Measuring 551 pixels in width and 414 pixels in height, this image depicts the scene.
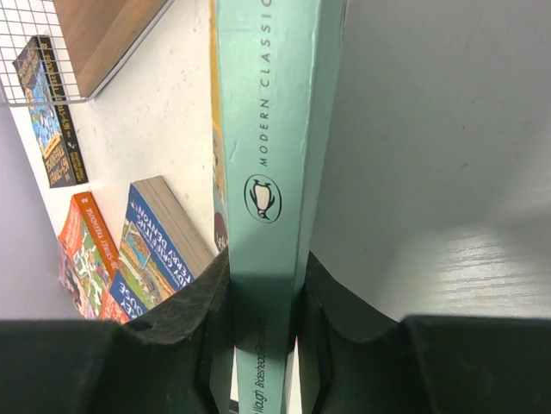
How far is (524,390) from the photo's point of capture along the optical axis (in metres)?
0.030

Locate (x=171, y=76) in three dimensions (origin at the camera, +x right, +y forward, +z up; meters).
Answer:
(-0.079, 0.285, 0.100)

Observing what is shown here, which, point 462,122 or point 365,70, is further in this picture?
point 365,70

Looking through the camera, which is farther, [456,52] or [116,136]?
[116,136]

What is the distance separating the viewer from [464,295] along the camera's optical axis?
0.156 m

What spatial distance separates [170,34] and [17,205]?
72.7 centimetres

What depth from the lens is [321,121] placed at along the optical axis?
76mm

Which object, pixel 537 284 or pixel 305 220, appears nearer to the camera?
pixel 305 220

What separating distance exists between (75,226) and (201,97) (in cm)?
37.5

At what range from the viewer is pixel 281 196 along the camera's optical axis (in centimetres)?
8.3

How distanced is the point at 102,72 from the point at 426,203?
13.12 inches

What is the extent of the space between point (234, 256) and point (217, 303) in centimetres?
1.3

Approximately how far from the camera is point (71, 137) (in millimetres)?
503

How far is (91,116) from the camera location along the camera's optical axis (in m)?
0.441

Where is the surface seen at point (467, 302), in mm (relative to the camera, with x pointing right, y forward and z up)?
(80, 156, -40)

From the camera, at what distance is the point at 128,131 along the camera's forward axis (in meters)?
0.373

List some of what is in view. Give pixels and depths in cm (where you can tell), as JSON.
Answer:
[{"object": "dark book", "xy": [49, 112]}, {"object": "yellow-brown book", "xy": [282, 103], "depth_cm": 7.1}]

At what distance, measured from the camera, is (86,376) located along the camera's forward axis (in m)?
0.032
